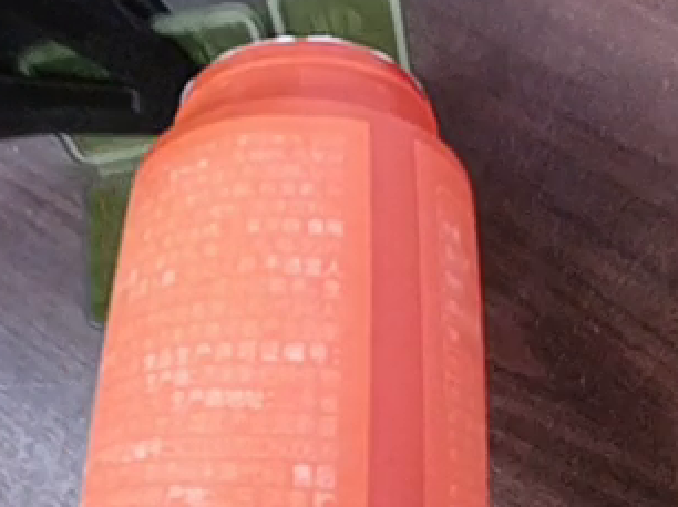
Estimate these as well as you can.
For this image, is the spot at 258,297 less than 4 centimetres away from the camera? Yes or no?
no
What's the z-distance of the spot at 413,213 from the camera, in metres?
0.092 metres
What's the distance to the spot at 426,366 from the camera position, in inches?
3.3 inches
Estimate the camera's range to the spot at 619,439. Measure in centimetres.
17.1 centimetres
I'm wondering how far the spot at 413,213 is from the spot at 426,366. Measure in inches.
0.8 inches
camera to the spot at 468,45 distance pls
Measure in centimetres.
19.6 centimetres
